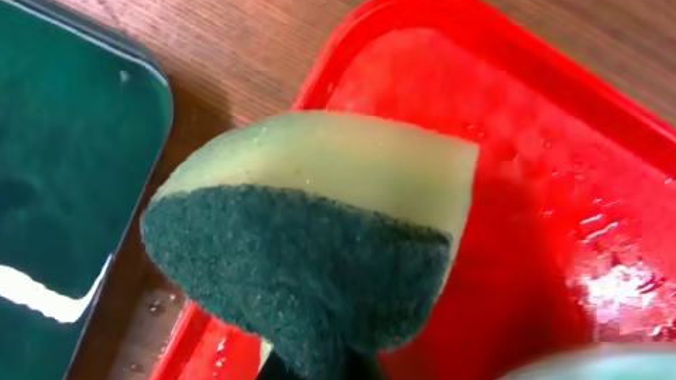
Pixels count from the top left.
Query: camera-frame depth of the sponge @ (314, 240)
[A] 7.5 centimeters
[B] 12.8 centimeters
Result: A
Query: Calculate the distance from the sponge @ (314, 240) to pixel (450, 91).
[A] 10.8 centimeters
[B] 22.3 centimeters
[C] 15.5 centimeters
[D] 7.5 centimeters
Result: C
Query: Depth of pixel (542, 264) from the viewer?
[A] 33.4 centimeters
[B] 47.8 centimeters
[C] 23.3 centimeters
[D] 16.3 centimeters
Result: C
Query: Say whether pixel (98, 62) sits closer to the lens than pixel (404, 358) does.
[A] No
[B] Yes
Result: B
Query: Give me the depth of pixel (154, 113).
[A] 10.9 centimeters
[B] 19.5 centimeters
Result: B
